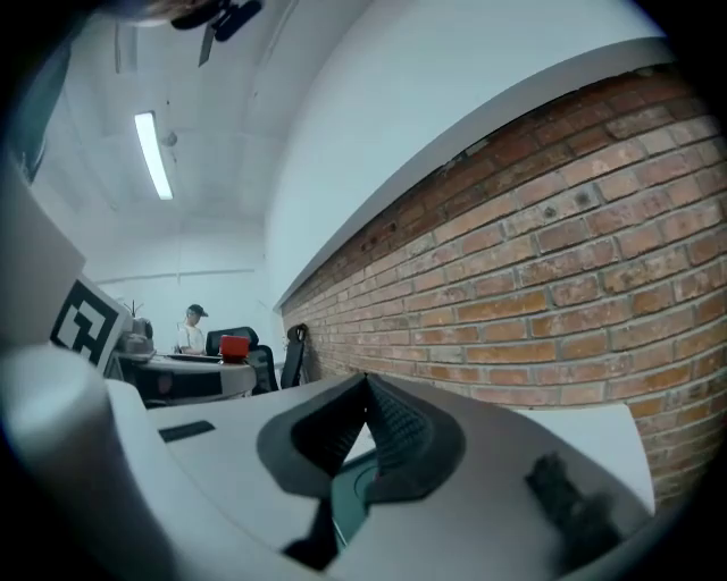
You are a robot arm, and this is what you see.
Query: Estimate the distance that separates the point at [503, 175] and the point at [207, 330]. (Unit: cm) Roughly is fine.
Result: Approximately 342cm.
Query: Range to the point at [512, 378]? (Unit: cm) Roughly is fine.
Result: Estimated at 32cm.
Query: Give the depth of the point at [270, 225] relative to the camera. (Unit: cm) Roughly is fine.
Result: That's 220cm.
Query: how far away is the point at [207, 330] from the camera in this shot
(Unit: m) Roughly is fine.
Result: About 2.07m from the camera.
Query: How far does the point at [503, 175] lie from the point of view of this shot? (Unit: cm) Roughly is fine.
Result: About 31cm from the camera.
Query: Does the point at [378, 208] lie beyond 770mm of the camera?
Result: no
